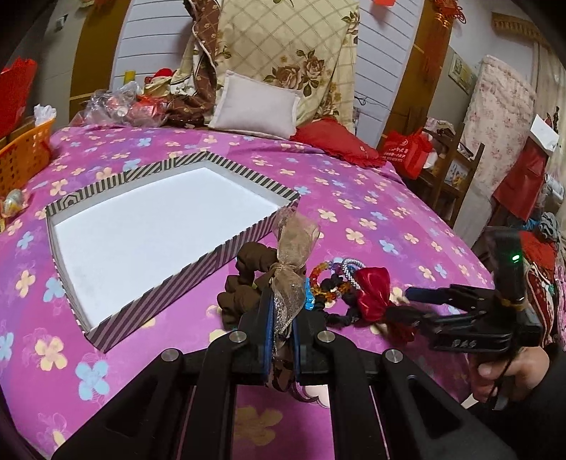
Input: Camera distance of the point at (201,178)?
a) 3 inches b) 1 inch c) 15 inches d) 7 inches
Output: c)
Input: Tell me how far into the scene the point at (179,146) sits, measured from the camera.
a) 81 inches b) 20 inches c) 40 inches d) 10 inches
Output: b)
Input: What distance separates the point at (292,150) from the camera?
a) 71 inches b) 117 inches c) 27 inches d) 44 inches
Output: c)
